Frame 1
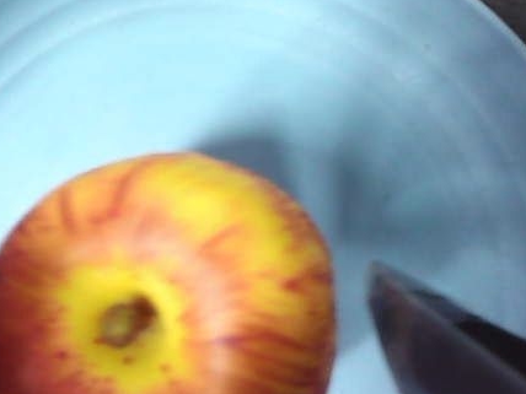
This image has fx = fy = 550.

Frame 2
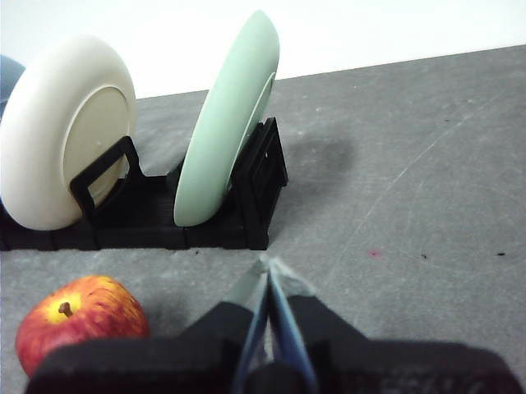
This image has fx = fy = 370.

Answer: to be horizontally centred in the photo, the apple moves right.
